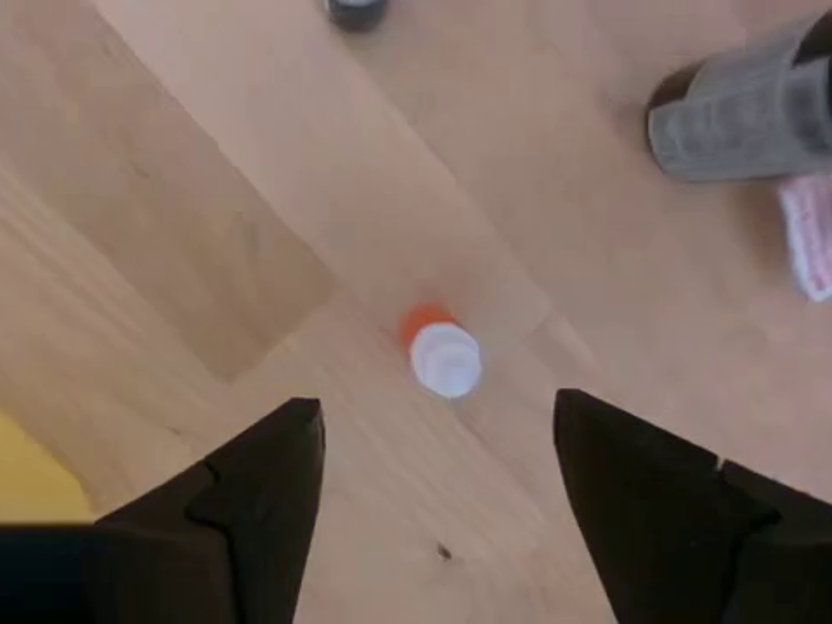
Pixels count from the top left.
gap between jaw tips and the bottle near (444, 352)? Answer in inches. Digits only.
1.0
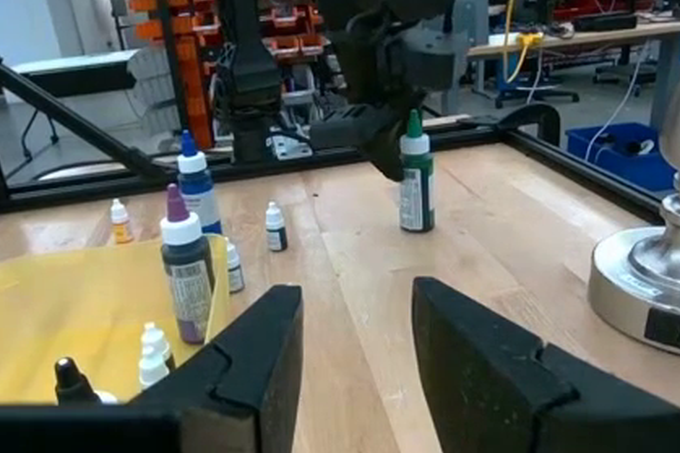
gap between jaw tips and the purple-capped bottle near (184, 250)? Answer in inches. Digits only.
10.2
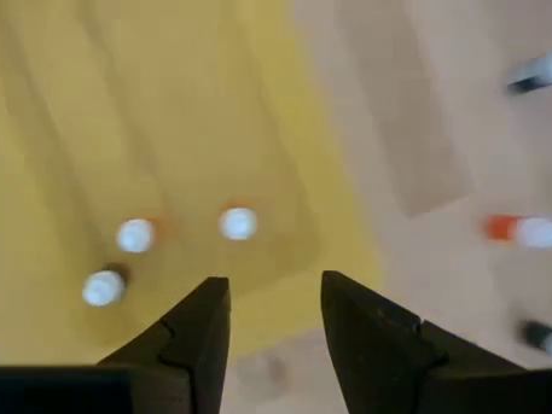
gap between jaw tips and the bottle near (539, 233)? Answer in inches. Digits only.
7.7
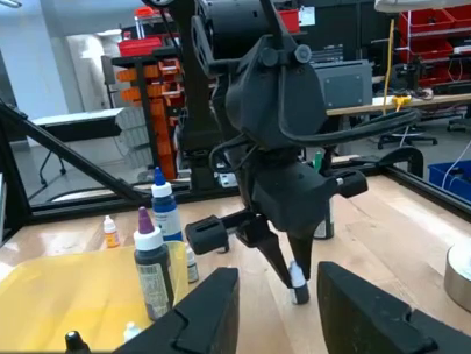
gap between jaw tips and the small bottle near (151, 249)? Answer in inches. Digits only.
10.4
